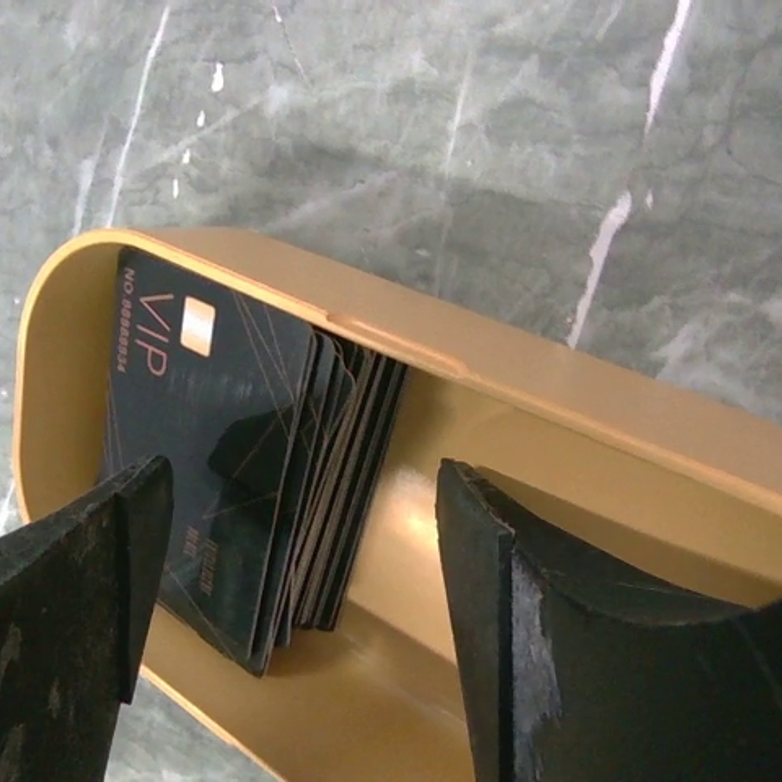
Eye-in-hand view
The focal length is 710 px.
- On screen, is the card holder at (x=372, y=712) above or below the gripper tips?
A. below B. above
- A
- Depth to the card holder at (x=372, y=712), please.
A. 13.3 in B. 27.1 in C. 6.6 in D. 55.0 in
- C
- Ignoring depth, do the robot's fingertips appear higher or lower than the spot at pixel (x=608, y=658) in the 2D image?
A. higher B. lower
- A
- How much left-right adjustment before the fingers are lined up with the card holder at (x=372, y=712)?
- 0.6 in right
